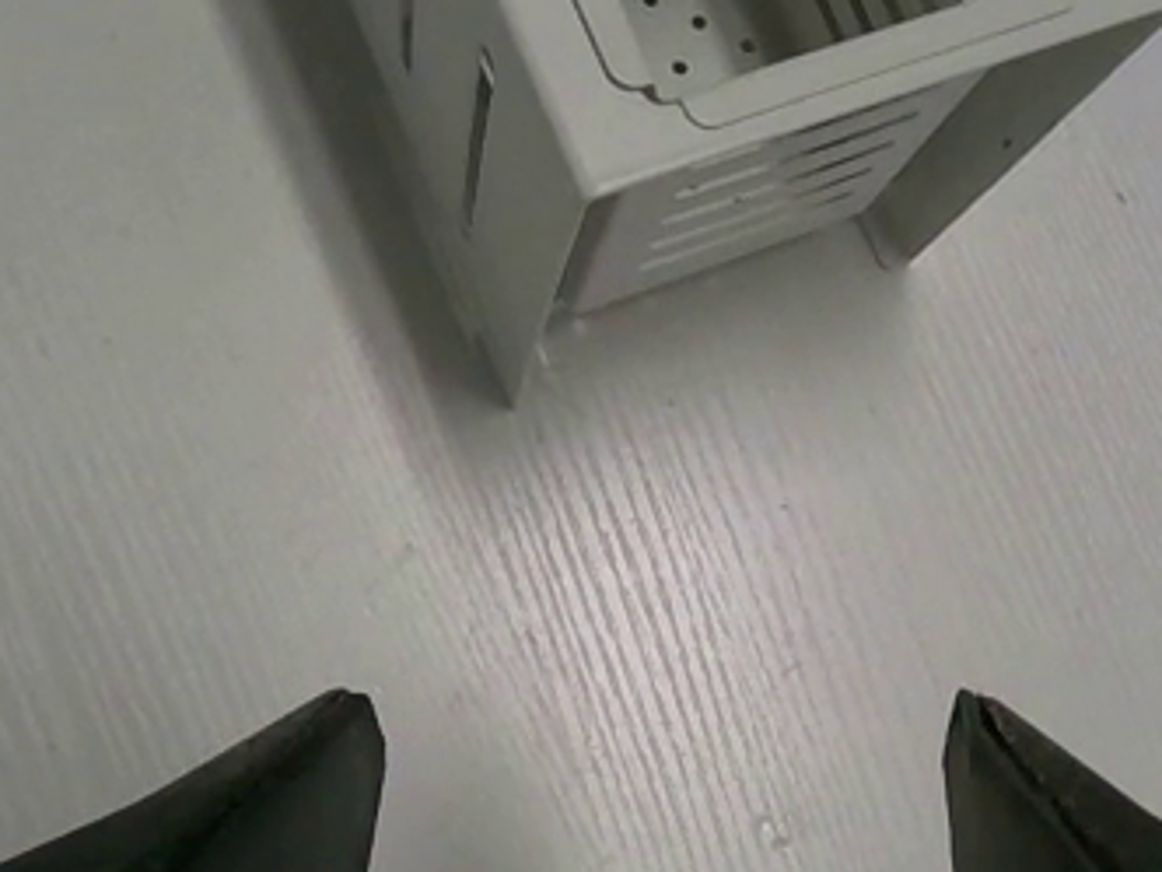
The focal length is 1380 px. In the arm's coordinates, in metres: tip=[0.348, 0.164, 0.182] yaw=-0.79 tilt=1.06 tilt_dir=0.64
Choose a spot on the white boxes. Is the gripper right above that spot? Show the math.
White boxes: at (719, 33)
Going straight down, the gripper lands at: (520, 763)
Gap right in the picture: about 0.037 m
Gap up in the picture: about 0.166 m
Picture right, in the arm's axes = (cos(yaw), sin(yaw)) = (cos(-0.79), sin(-0.79)) = (0.704, -0.710)
Picture up, in the arm's axes = (-sin(yaw), cos(yaw)) = (0.710, 0.704)
Move = gap right * picture right + gap up * picture up = 0.037 * (0.704, -0.710) + 0.166 * (0.710, 0.704) = (0.144, 0.091) m
Target = tip + move = (0.348, 0.164) + (0.144, 0.091) = (0.492, 0.255) m
Distance to move = sqrt(0.144^2 + 0.091^2) = 0.170 m
Lined up (within 0.02 m)? 0.170 >= 0.02, so no
